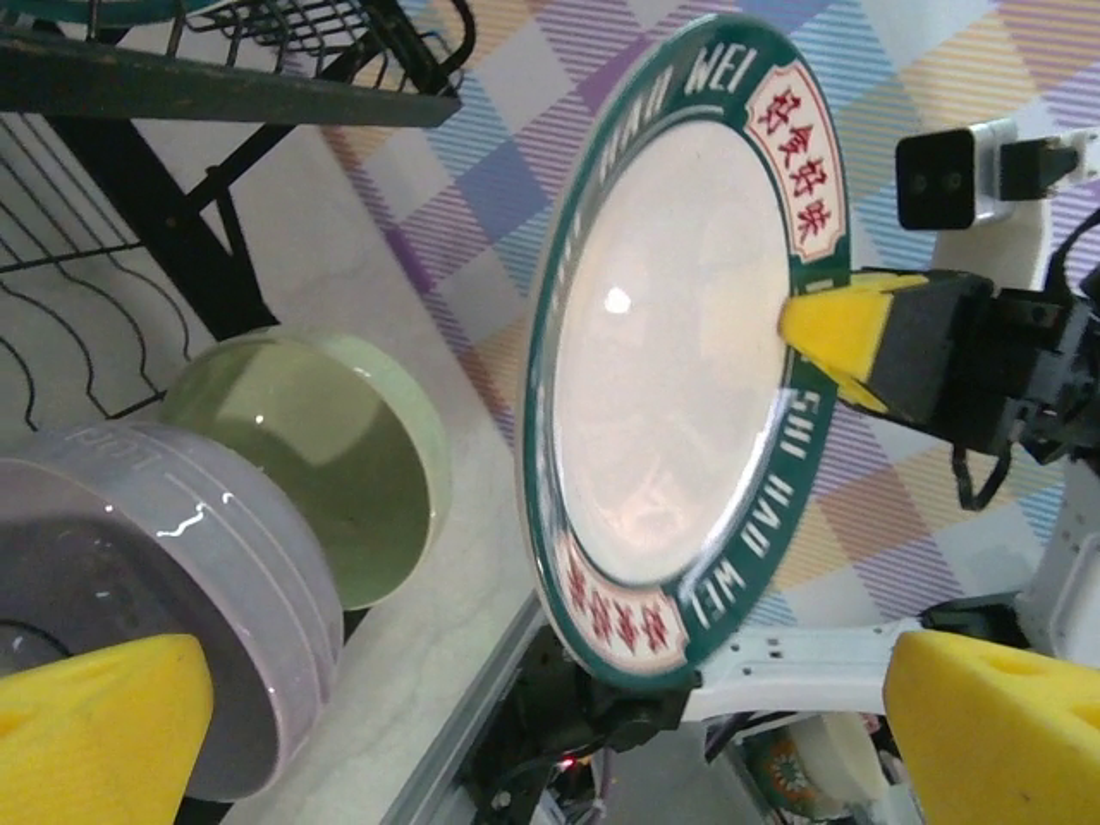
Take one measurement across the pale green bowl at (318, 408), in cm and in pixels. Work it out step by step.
Physical size ≈ 13.7 cm
Edges: (229, 340), (428, 545)
Size in the image = √((428 − 229)² + (545 − 340)²) = 286 px
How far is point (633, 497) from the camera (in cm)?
22.2
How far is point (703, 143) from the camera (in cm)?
20.3
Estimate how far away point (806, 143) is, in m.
0.231
